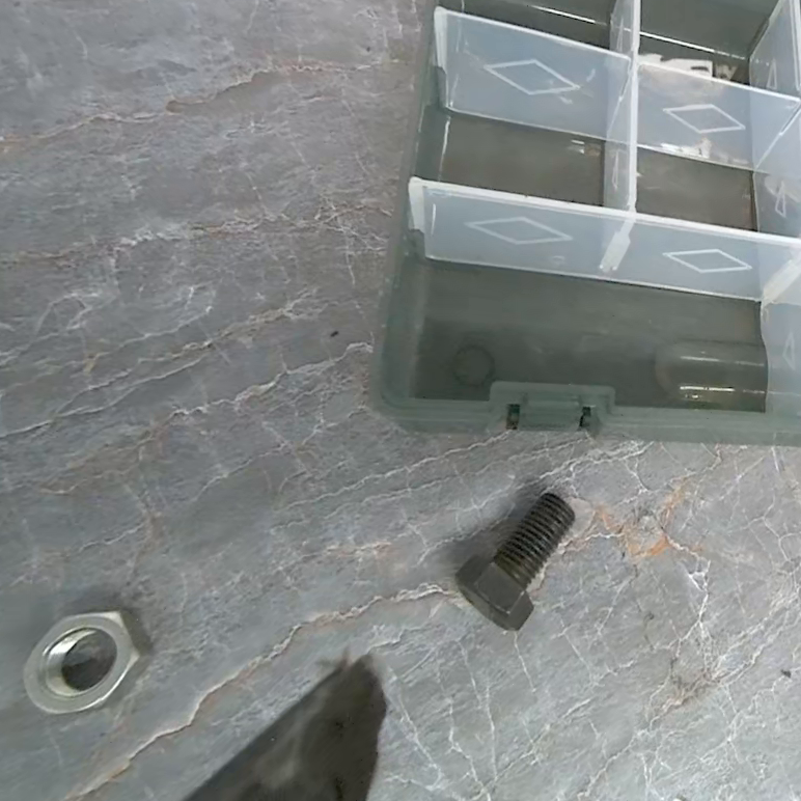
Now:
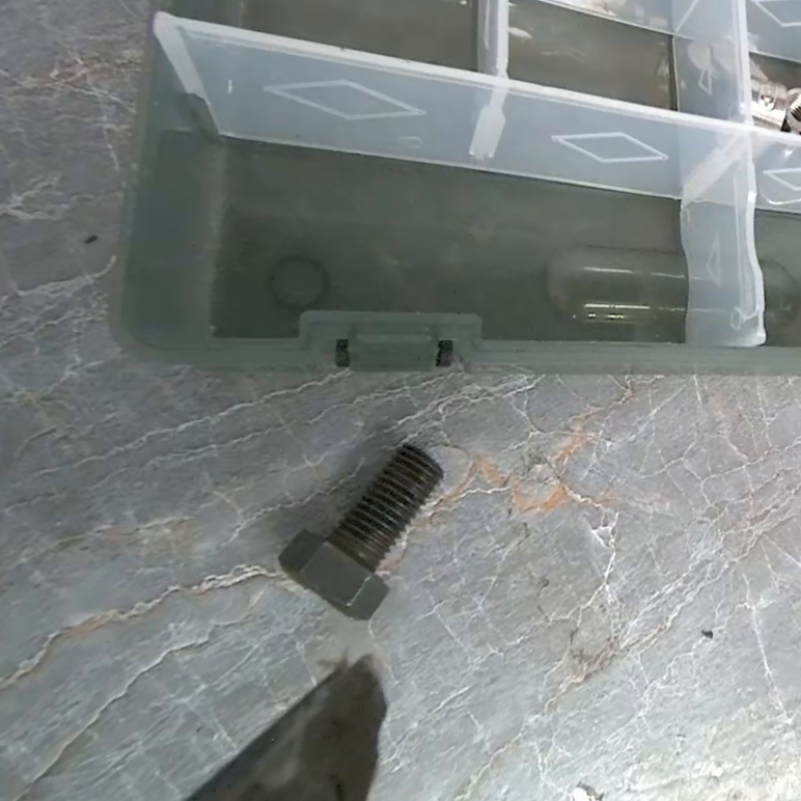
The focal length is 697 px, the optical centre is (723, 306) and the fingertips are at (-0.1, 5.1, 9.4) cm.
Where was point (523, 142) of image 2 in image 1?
[641, 258]
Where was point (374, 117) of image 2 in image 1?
[535, 242]
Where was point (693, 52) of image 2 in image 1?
[770, 183]
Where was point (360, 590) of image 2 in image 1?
[516, 603]
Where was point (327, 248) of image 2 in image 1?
[492, 339]
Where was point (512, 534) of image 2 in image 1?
[625, 573]
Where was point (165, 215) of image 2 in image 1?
[396, 314]
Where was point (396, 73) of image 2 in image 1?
[558, 211]
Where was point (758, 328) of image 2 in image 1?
out of view
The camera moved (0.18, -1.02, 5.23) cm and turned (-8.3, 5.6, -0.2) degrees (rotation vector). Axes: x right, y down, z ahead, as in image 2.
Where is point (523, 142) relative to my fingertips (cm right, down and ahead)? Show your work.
In image 1: (641, 258)
Lens distortion: small
Corrected for the turn = (641, 258) rotated by (8.3, -5.6, 0.2) degrees = (569, 153)
Shift in x = 569 − 523 = 46 px
Pixels from centre = 569 − 723 = -154 px
Depth = (focal length × move right − pixels from centre × move ahead) ÷ shift = (697 × 0.18 − (-154) × 5.23) ÷ 46 = (125.46 − (-805.42)) ÷ 46 = 930.88 ÷ 46 = 20.2 cm
Right of the camera ≈ -5.8 cm
Down from the camera ≈ -4.5 cm
Offset = (right, down, depth) − fingertips = (-5.8, -4.5, 20.2) − (-0.1, 5.1, 9.4) = (-5.7, -9.6, 10.8) cm
Would closing now pinch that exact spot? no
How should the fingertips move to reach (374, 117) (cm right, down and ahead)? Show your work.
In image 1: (535, 242)
Lens distortion: small
Corrected for the turn = (535, 242) rotated by (8.3, -5.6, 0.2) degrees = (454, 133)
Shift in x = 454 − 374 = 80 px
Pixels from centre = 454 − 723 = -269 px
Depth = (focal length × move right − pixels from centre × move ahead) ÷ shift = (697 × 0.18 − (-269) × 5.23) ÷ 80 = (125.46 − (-1406.87)) ÷ 80 = 1532.33 ÷ 80 = 19.2 cm
Right of the camera ≈ -9.7 cm
Down from the camera ≈ -4.9 cm
Offset = (right, down, depth) − fingertips = (-9.7, -4.9, 19.2) − (-0.1, 5.1, 9.4) = (-9.6, -10.0, 9.8) cm
Would closing now pinch that exact spot? no
